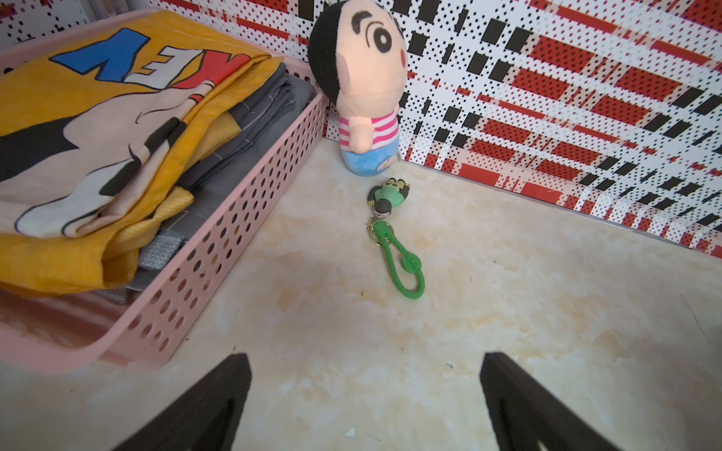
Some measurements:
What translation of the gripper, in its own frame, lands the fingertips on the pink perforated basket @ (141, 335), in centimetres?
It's 13.0 centimetres to the left, 3.4 centimetres down and 4.1 centimetres forward.
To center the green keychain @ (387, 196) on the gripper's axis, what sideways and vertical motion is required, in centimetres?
To center the green keychain @ (387, 196) on the tool axis, the gripper moves 2.8 centimetres to the right and 2.6 centimetres down.
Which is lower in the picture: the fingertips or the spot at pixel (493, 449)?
The spot at pixel (493, 449) is lower in the picture.
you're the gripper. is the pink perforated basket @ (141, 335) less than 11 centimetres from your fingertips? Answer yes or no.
No
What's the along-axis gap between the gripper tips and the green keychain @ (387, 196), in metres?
0.229 metres forward.
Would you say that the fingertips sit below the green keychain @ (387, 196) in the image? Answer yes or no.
Yes.
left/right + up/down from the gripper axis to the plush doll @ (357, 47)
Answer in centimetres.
To center the plush doll @ (357, 47) on the tool axis, the gripper moves 0.7 centimetres to the left and 11.7 centimetres up.
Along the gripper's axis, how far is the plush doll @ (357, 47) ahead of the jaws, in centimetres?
Approximately 21.1 centimetres.
